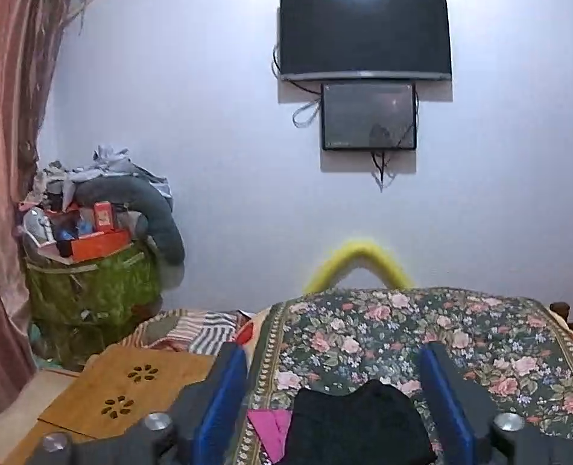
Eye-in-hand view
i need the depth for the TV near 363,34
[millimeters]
1378 mm

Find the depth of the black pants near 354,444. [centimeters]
47.7 cm

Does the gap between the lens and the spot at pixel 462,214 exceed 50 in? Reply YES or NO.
YES

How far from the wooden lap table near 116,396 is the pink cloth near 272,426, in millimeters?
381 mm

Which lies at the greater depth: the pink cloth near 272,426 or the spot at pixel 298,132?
the spot at pixel 298,132

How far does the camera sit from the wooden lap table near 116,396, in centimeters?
70.4 cm

